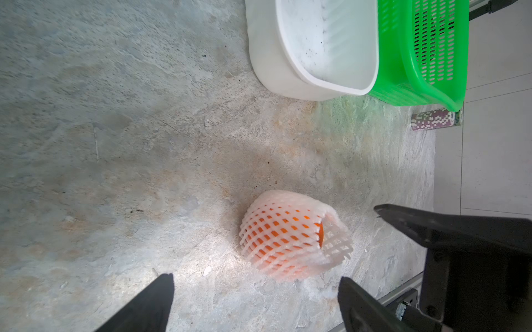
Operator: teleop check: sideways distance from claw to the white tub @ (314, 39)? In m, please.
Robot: 0.077 m right
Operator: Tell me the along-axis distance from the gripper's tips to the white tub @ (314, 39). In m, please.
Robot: Approx. 0.242 m
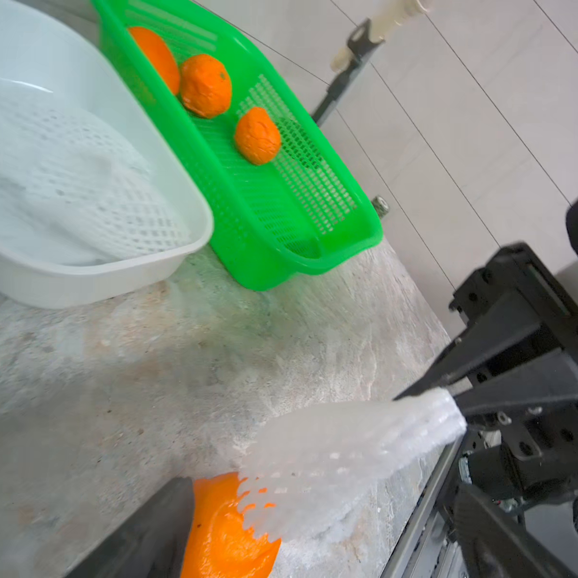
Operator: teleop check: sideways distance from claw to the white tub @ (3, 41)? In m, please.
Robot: 0.277 m left
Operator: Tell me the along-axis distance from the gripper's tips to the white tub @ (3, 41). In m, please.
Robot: Approx. 0.278 m
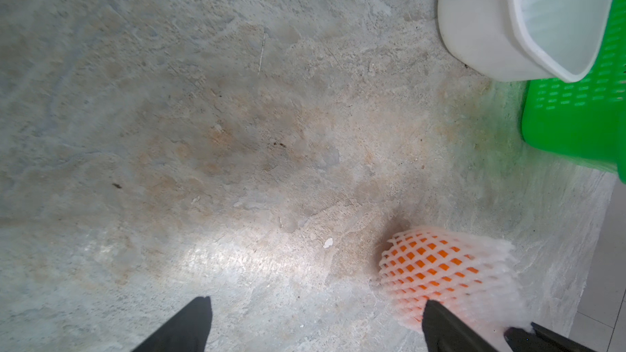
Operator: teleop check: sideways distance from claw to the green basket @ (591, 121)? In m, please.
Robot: 0.266 m right
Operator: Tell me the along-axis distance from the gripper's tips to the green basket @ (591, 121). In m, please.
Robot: Approx. 0.160 m
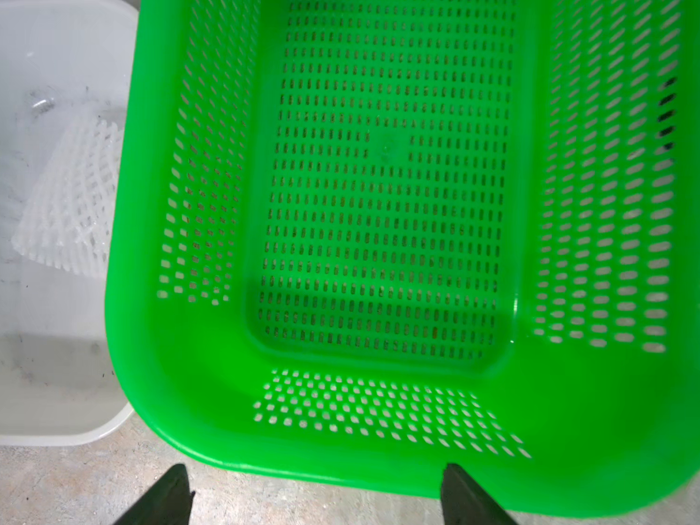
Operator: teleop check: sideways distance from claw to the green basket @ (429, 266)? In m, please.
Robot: 0.082 m right
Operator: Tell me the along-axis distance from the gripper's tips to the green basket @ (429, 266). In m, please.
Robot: Approx. 0.148 m
